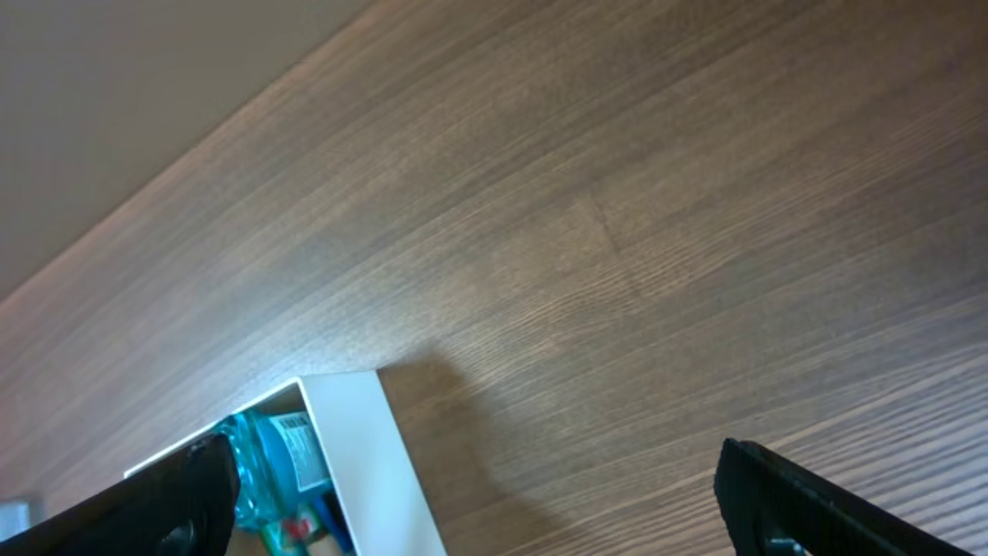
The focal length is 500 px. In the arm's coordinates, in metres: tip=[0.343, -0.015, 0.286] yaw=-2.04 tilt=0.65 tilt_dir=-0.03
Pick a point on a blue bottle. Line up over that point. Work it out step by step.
Blue bottle: pixel (283, 471)
Going straight down, the gripper lands at: (614, 379)
Gap right in the picture ~ -0.213 m
Gap up in the picture ~ -0.062 m
Picture right, in the arm's axes = (cos(yaw), sin(yaw)) = (cos(-2.04), sin(-2.04)) = (-0.452, -0.892)
Picture up, in the arm's axes = (-sin(yaw), cos(yaw)) = (0.892, -0.452)
Move = gap right * picture right + gap up * picture up = -0.213 * (-0.452, -0.892) + (-0.062) * (0.892, -0.452) = (0.041, 0.218) m
Goal = tip + move = (0.343, -0.015) + (0.041, 0.218) = (0.384, 0.203) m
Length of the move = sqrt(0.041**2 + 0.218**2) = 0.222 m
Already lined up (within 0.02 m)? 0.222 >= 0.02, so no
